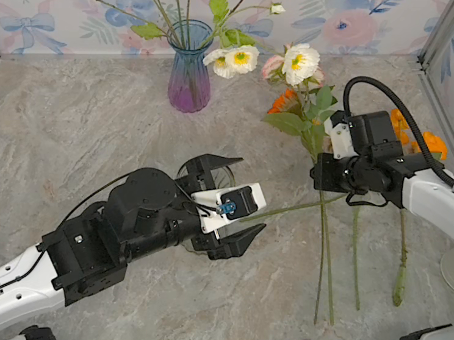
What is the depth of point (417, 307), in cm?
83.7
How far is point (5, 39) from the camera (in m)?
1.231
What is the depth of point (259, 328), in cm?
81.3
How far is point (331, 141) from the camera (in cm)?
83.0
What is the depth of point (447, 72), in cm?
119.4
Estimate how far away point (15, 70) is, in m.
1.219
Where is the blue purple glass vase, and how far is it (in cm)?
(190, 78), 104.7 cm
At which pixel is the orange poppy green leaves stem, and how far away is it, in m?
(401, 272), 0.852 m
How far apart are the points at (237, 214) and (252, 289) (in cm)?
40.9
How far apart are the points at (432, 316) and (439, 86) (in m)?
0.639
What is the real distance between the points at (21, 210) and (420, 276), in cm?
80.6
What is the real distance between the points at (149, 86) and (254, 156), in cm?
32.9
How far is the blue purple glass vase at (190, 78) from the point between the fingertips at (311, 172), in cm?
34.0
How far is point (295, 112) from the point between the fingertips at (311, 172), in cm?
13.1
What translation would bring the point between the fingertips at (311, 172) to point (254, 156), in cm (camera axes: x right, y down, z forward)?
-9.2, -1.8, 13.5
